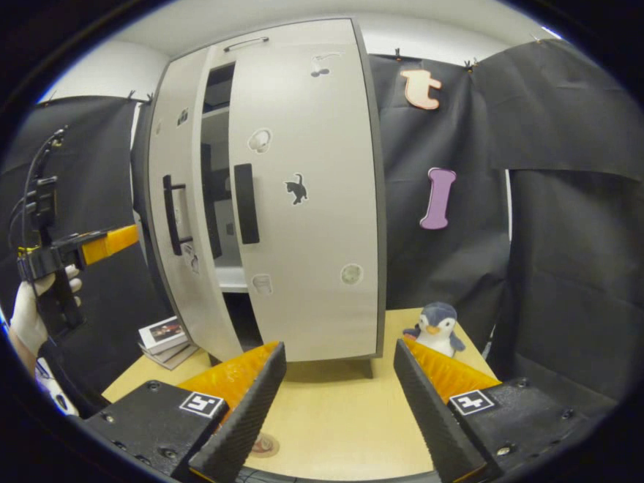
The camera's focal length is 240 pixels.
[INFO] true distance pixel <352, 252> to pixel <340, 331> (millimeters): 200
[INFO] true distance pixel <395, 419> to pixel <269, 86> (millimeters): 832
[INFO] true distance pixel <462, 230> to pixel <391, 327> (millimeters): 555
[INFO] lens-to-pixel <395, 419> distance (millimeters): 376
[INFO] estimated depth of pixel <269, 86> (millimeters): 323
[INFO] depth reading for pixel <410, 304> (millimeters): 1011
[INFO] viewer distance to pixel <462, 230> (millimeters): 888
